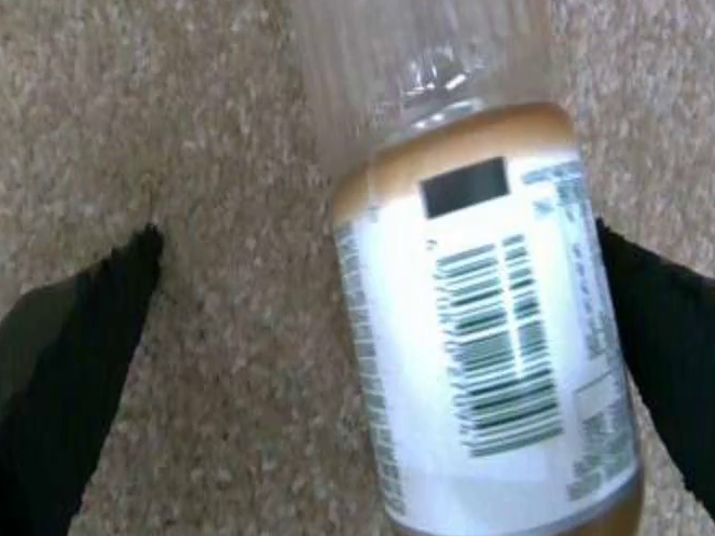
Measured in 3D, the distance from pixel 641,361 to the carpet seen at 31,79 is 13.5 cm.
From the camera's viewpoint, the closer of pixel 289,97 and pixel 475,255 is pixel 475,255.
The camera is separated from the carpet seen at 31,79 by 11.1 cm.
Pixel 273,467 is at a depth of 12.2 cm.
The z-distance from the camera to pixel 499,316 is 9.2 cm.
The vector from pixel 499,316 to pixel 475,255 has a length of 0.9 cm.
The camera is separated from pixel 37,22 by 11.2 cm.
